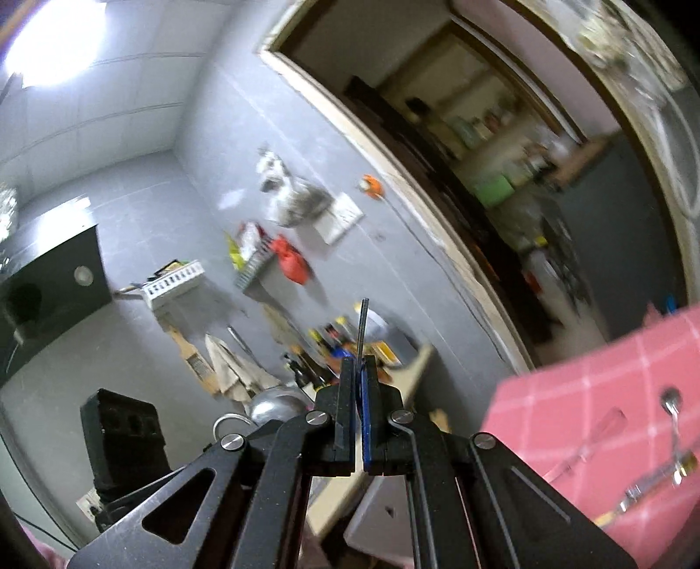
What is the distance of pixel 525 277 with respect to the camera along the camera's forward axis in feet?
4.404

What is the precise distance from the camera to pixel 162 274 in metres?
0.866

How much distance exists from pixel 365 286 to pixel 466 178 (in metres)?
1.347

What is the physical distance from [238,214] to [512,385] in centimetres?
113.6

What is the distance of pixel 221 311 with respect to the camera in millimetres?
1002

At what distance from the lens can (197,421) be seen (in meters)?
0.750

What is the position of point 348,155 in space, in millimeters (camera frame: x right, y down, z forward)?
(-8, -403, 708)

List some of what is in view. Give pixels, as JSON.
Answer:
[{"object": "fork", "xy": [362, 326]}, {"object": "pink checked tablecloth", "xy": [590, 394]}]

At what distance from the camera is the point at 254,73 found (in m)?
0.700

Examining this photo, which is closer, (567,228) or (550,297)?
(567,228)

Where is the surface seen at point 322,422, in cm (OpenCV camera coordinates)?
(-0.9, 3.9, 7.8)

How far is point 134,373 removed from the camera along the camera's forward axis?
0.676 meters

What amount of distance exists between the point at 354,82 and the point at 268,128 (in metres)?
0.875

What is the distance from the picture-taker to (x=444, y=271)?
72.5cm

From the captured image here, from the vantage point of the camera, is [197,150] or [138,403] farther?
[197,150]

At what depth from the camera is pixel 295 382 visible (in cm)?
106.3

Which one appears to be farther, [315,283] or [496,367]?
[315,283]

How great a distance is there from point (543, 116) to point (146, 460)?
2.090 m
